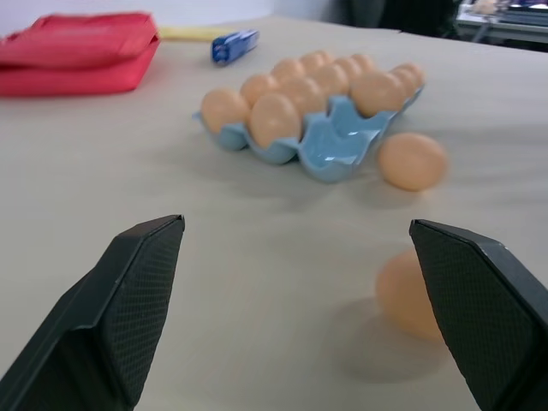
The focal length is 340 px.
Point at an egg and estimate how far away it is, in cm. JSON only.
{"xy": [223, 107], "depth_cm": 26.2}
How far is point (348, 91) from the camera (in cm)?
31.3
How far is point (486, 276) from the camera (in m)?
0.07
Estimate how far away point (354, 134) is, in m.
0.28
